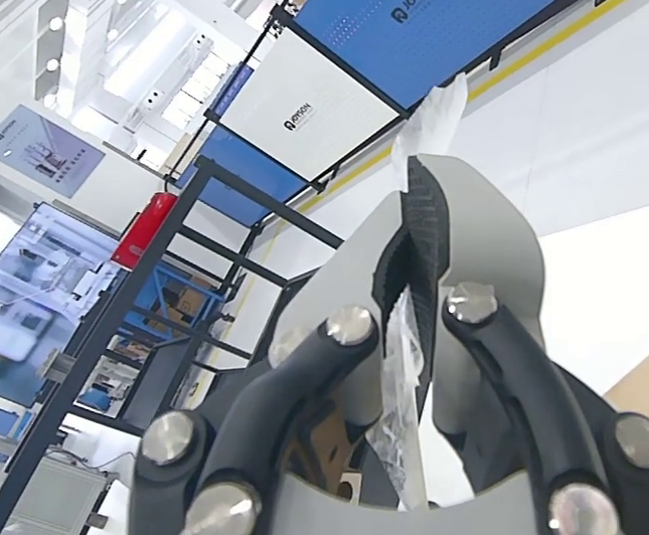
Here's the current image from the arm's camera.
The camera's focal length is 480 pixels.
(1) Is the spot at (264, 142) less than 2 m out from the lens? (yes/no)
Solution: No.
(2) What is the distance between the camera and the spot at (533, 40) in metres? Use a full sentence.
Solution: Looking through the camera, the spot at (533, 40) is about 2.16 m away.
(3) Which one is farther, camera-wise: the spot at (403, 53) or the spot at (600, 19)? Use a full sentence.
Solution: In terms of distance to the camera, between the spot at (403, 53) and the spot at (600, 19) the larger belongs to the spot at (403, 53).
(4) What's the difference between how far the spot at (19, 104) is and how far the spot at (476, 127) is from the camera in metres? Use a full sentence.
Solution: In this image, the spot at (19, 104) is behind the spot at (476, 127) by roughly 2.00 m.
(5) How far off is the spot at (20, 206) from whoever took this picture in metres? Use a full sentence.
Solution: The spot at (20, 206) appears at a camera distance of 4.37 m.
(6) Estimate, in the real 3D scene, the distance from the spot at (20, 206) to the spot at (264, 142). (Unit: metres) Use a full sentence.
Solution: The estimated distance from the spot at (264, 142) to the spot at (20, 206) is 2.12 m.
